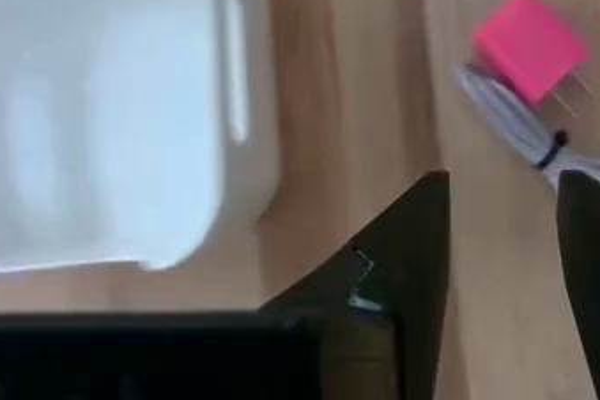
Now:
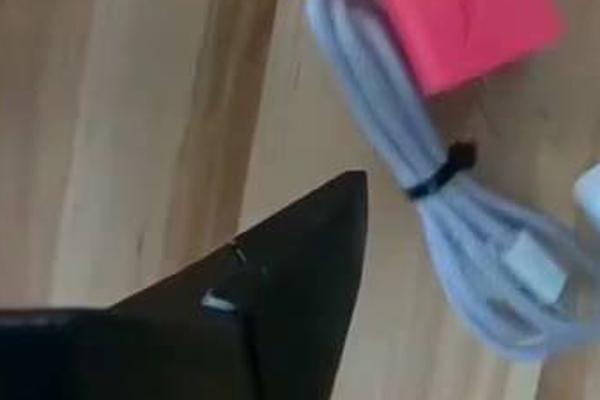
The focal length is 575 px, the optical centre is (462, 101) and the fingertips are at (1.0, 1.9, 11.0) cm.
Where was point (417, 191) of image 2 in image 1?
[542, 163]
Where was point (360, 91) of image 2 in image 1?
[501, 118]
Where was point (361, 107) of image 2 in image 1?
[501, 122]
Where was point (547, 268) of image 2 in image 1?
out of view
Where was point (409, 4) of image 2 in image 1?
[512, 60]
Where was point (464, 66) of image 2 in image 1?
[546, 84]
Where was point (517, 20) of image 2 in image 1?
[565, 51]
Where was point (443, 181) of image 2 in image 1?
[555, 153]
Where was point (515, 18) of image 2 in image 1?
[564, 50]
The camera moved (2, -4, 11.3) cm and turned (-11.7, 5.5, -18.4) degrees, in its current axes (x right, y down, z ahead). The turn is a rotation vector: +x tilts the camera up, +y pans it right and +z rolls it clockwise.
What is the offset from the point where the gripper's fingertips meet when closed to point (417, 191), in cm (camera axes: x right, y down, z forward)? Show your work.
In image 1: (542, 163)
Lens distortion: small
Without the rotation = (542, 163) rotated by (11.7, -5.5, 18.4) degrees = (482, 60)
Disparity in y = 60 - 191 = -131 px
Pixels from centre = 60 - 101 = -41 px
Depth = (focal length · move down - pixels from centre · move ahead) / disparity = (575 · (-4) - (-41) · 11.3) / (-131) = (-2300 - (-463.3)) / (-131) = -1836.7 / (-131) = 14.0 cm
Right of the camera = (x - centre x) · depth / focal length = (417 - 462) · 14.0 / 575 = -1.1 cm
Down from the camera = (y - centre y) · depth / focal length = (191 - 101) · 14.0 / 575 = 2.2 cm
Offset = (right, down, depth) - fingertips = (-1.1, 2.2, 14.0) - (1.0, 1.9, 11.0) = (-2.1, 0.3, 3.0) cm
Would closing now pinch that exact spot? no
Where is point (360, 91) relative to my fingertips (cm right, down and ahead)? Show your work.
In image 1: (501, 118)
Lens distortion: small
Without the rotation = (501, 118) rotated by (11.7, -5.5, 18.4) degrees = (458, 4)
Disparity in x = 458 - 360 = 98 px
Pixels from centre = 458 - 462 = -4 px
Depth = (focal length · move right - pixels from centre · move ahead) / disparity = (575 · 2 - (-4) · 11.3) / 98 = (1150 - (-45.2)) / 98 = 1195.2 / 98 = 12.2 cm
Right of the camera = (x - centre x) · depth / focal length = (360 - 462) · 12.2 / 575 = -2.2 cm
Down from the camera = (y - centre y) · depth / focal length = (91 - 101) · 12.2 / 575 = -0.2 cm
Offset = (right, down, depth) - fingertips = (-2.2, -0.2, 12.2) - (1.0, 1.9, 11.0) = (-3.2, -2.1, 1.2) cm
Would closing now pinch that exact spot? no
